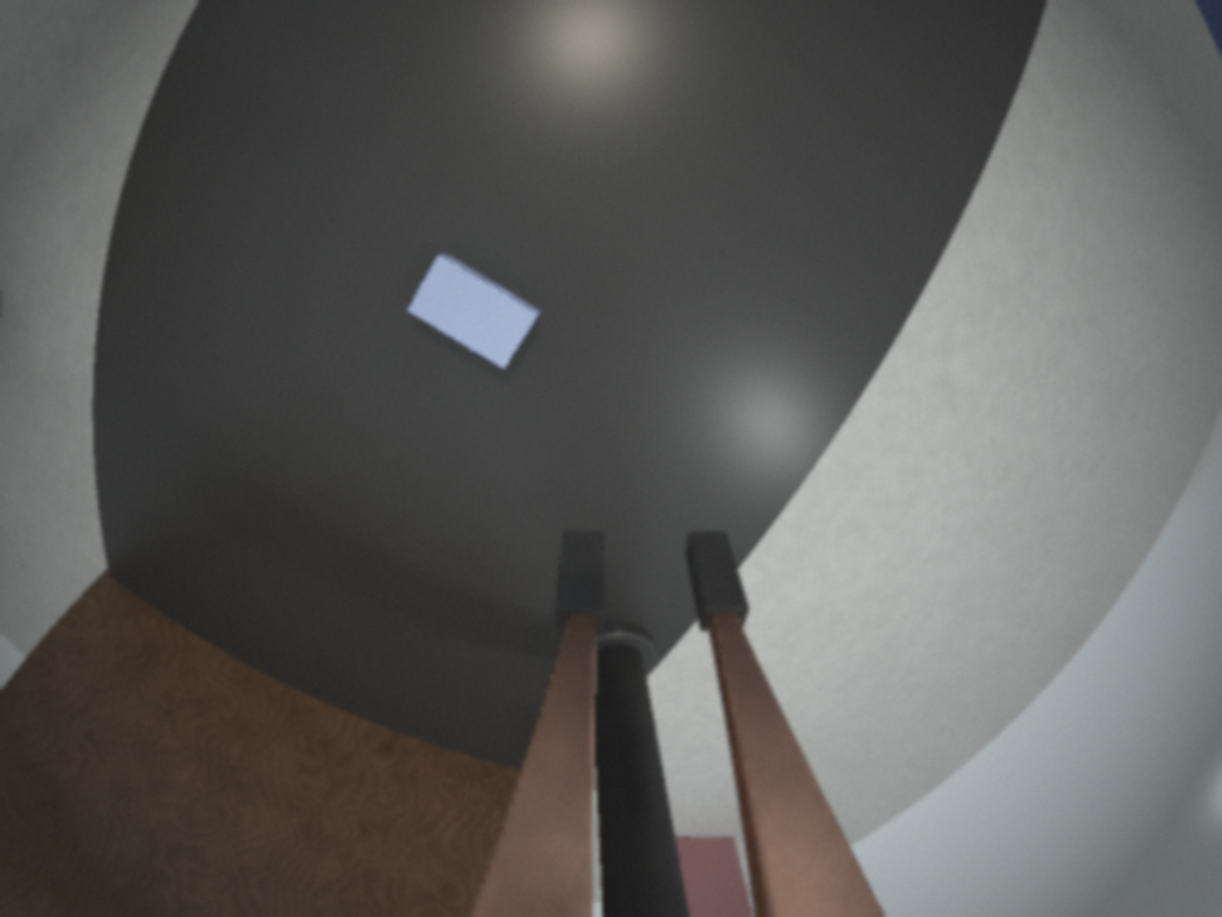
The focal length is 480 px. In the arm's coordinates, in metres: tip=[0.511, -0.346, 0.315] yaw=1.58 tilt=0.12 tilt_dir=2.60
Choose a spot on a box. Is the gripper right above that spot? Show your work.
Box: at (473, 309)
Where the gripper would land: (592, 329)
Gap right in the picture ≈ -0.087 m
Gap up in the picture ≈ 0.021 m
Picture right, in the arm's axes = (cos(yaw), sin(yaw)) = (cos(1.58), sin(1.58)) = (-0.009, 1.000)
Picture up, in the arm's axes = (-sin(yaw), cos(yaw)) = (-1.000, -0.009)
Move = gap right × picture right + gap up × picture up = -0.087 × (-0.009, 1.000) + 0.021 × (-1.000, -0.009) = (-0.020, -0.087) m
Target = tip + move = (0.511, -0.346) + (-0.020, -0.087) = (0.491, -0.433) m
Distance to move = √((-0.020)² + (-0.087)²) = 0.089 m
Lined up (within 0.02 m)? 0.089 ≥ 0.02, so no
